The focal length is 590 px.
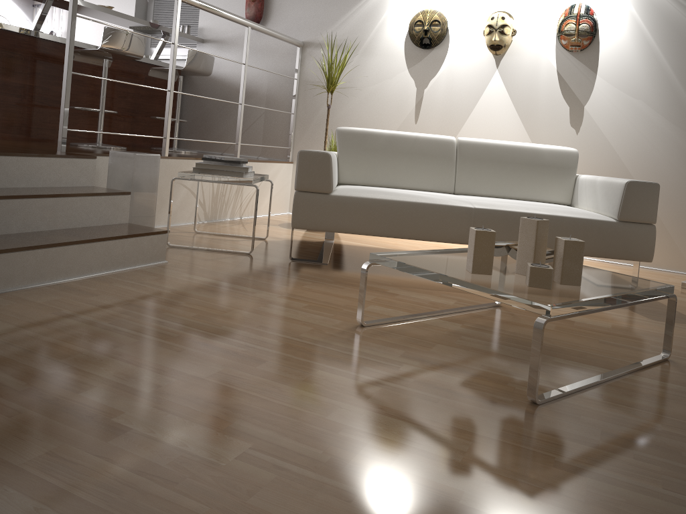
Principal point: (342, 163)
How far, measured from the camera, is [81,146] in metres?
4.13

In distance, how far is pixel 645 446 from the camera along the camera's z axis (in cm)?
130

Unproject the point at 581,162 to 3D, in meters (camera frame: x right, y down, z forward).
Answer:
(1.65, -0.01, 4.06)

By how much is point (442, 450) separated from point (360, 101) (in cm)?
378

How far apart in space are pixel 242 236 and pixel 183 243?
18.0 inches

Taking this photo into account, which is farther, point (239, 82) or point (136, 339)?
point (239, 82)

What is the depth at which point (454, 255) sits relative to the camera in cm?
212

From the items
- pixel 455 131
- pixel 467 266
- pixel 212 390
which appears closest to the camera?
pixel 212 390

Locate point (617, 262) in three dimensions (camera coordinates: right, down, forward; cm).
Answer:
(185, 67, 395)

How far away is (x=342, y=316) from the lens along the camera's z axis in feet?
6.91

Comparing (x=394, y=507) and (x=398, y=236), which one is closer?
(x=394, y=507)

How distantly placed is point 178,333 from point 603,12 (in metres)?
3.56

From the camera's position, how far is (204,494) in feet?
3.22

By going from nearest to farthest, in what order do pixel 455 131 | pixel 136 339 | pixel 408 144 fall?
pixel 136 339 < pixel 408 144 < pixel 455 131

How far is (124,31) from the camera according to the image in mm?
4147

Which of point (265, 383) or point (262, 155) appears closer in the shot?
point (265, 383)

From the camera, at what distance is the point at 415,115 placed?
15.1 feet

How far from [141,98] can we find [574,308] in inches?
175

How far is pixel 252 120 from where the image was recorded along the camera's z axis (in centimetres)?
529

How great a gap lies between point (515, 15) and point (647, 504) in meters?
3.70

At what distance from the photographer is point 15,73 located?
4106mm

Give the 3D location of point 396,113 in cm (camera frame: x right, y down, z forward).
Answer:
(43, -40, 468)

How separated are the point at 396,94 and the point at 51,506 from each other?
4022mm
